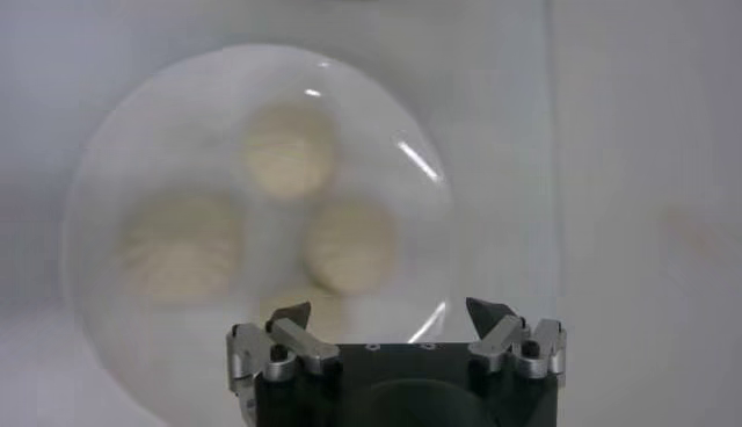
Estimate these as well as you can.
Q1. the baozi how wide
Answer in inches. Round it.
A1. roughly 3 in

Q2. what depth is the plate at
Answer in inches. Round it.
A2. roughly 10 in

